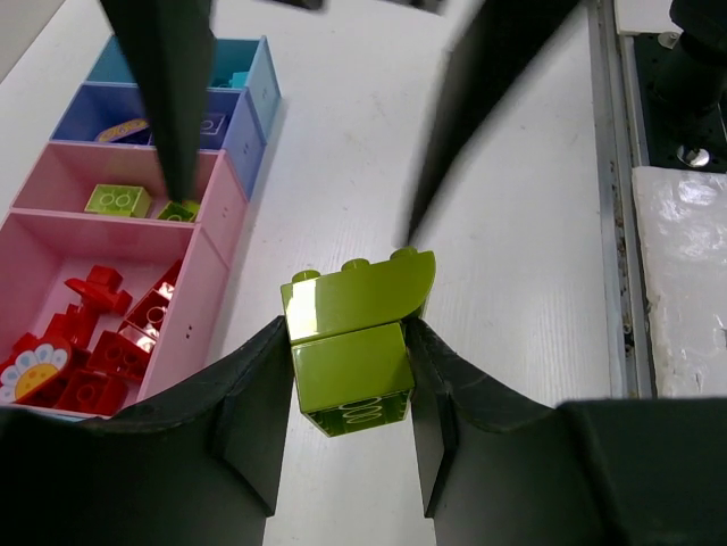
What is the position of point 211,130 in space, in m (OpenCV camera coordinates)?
(-0.148, -0.142, 0.421)

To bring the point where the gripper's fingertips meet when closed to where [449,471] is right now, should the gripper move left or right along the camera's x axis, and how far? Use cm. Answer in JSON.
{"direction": "right", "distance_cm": 2.1}

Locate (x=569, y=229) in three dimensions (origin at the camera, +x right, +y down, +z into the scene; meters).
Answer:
(0.188, -0.046, 0.411)

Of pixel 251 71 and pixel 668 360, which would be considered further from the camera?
pixel 251 71

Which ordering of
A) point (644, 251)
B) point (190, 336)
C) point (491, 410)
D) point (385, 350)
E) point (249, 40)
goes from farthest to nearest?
point (249, 40) > point (644, 251) > point (190, 336) > point (385, 350) > point (491, 410)

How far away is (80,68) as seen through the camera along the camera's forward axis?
54.2cm

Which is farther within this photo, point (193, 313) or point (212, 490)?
point (193, 313)

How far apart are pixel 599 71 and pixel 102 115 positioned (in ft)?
1.767

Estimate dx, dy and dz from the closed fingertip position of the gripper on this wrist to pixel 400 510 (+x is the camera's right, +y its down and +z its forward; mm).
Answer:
(30, 146, 162)

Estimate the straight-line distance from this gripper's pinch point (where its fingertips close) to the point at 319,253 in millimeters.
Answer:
266

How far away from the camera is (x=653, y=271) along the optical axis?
38.4cm

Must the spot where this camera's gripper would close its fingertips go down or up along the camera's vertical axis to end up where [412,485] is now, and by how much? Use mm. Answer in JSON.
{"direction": "down", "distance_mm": 132}

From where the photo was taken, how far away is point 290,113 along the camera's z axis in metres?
0.492

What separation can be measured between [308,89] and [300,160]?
0.348 feet

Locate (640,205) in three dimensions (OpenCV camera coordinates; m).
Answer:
(0.257, -0.069, 0.414)

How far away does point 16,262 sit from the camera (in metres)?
0.362

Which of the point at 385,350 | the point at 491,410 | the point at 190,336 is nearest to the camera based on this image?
the point at 491,410

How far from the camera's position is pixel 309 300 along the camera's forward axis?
131 millimetres

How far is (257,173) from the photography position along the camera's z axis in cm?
45.5

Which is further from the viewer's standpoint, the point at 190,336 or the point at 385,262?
the point at 190,336

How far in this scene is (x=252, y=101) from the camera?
0.417 meters

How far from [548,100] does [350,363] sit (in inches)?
18.47

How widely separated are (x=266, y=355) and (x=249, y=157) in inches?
14.09

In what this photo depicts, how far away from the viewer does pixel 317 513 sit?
1.026ft

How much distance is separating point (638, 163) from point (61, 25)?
2.370 feet

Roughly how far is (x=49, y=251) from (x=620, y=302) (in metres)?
0.504

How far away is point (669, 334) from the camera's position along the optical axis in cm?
35.9
